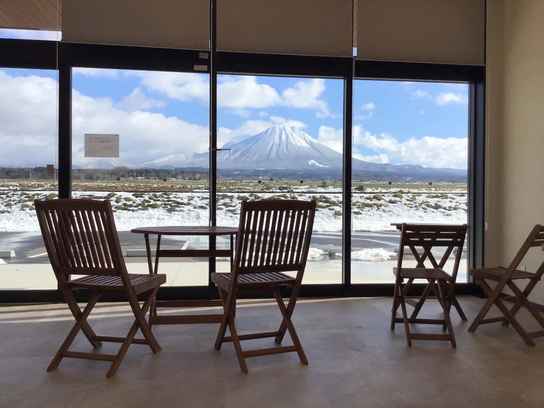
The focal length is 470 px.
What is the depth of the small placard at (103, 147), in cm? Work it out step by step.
Edges: (84, 145), (119, 145)
Physical size ≈ 38.3 cm
Size in the image = 119 - 84 = 35 px
Distance from the camera = focal length × physical size / size in the image = 470 × 38.3 / 35 = 514.3 cm
